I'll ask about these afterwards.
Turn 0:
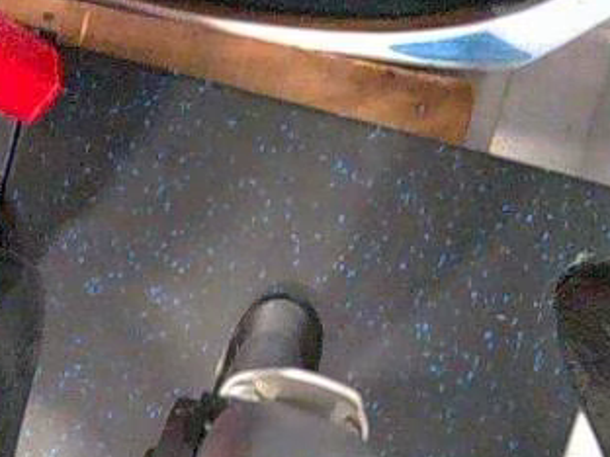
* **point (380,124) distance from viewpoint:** 62.5 centimeters
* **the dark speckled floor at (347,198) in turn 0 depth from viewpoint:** 61.9 centimeters
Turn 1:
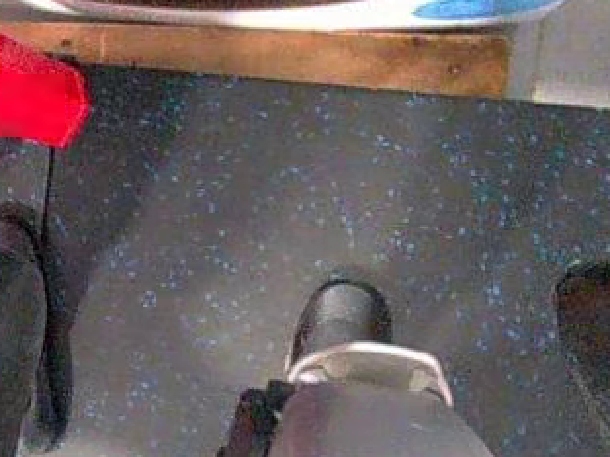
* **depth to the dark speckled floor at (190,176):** 60.8 centimeters
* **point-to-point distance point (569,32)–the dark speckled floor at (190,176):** 38.6 centimeters
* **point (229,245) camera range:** 60.4 centimeters
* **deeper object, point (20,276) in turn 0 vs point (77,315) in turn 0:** point (77,315) in turn 0
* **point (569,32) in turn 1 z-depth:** 76.7 centimeters
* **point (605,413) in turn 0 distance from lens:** 9.8 centimeters
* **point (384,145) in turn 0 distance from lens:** 62.1 centimeters
